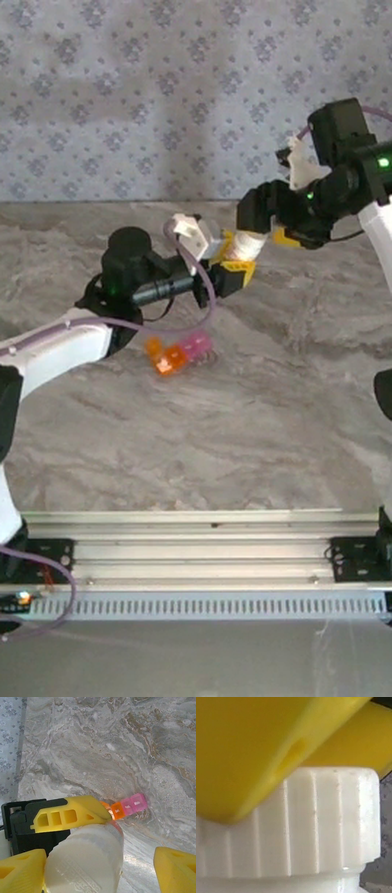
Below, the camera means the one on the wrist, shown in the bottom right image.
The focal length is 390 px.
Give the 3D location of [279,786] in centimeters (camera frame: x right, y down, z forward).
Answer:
(-0.2, -0.1, 5.6)

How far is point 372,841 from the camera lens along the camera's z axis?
0.07m

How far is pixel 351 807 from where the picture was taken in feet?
0.20

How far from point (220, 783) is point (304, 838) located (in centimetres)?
1.6

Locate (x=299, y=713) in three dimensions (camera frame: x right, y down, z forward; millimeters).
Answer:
(0, -8, 40)

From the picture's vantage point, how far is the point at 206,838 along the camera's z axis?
0.187 ft

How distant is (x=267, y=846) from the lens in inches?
2.18

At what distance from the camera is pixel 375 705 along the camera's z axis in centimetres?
12.6

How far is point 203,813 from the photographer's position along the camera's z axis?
51 mm

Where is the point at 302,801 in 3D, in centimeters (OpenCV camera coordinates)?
(0.1, 0.1, 5.6)

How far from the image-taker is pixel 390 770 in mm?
131

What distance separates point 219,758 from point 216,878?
0.069 feet

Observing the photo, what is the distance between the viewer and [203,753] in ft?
0.15

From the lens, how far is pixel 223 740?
1.70 inches
